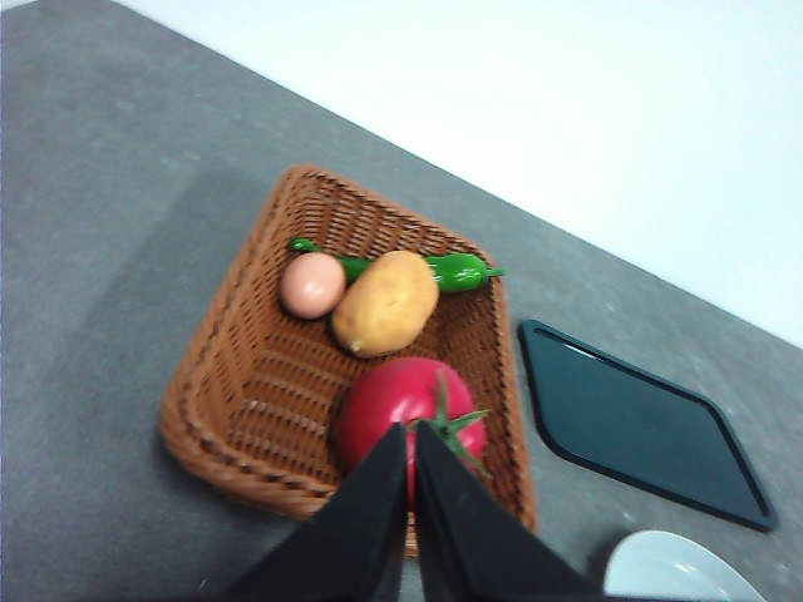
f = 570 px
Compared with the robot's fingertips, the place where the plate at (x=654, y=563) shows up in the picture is lower.
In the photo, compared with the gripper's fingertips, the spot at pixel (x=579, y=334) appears higher.
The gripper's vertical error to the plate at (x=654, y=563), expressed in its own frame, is 25 cm down.
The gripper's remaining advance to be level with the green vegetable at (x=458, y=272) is 33 cm.
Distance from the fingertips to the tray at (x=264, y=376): 25 cm.
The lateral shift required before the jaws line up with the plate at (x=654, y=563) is 17 cm right.
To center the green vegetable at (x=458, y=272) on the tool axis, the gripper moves 4 cm right and 7 cm down.
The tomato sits 18 cm from the gripper's fingertips.
